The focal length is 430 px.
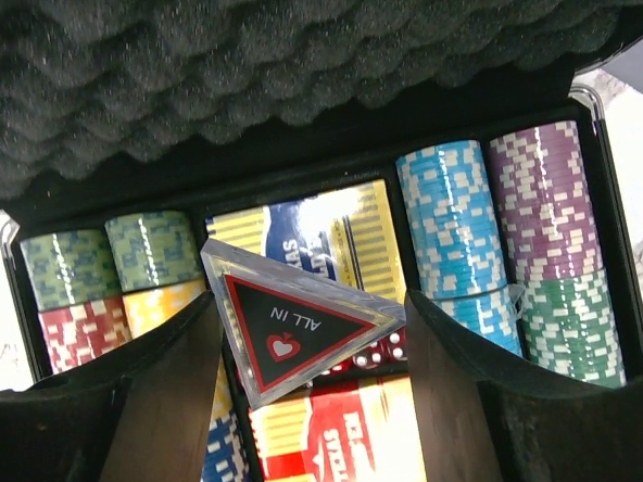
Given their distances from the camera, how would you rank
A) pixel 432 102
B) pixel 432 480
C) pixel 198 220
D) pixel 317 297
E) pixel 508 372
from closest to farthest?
1. pixel 508 372
2. pixel 432 480
3. pixel 317 297
4. pixel 432 102
5. pixel 198 220

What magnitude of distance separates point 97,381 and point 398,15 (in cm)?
11.8

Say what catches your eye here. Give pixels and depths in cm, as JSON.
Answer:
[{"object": "card boxes", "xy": [309, 239], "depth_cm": 20.9}]

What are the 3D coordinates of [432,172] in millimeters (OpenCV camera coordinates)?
(49, -30, 186)

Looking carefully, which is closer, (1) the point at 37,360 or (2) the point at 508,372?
(2) the point at 508,372

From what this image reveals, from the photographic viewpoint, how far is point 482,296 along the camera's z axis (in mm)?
185

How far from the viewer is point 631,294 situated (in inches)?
7.50

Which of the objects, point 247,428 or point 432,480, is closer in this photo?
point 432,480

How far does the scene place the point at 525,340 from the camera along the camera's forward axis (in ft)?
0.654

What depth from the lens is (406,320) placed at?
0.142 metres

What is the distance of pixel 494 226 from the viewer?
0.620 ft

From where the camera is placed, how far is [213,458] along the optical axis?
7.87 inches

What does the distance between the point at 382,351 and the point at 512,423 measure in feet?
0.496

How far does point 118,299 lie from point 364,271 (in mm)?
123

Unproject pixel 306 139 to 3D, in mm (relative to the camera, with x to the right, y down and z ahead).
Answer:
(-7, -46, 193)

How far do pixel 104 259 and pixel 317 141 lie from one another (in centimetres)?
12.0

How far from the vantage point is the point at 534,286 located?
0.189m

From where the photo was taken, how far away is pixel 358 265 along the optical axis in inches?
8.18
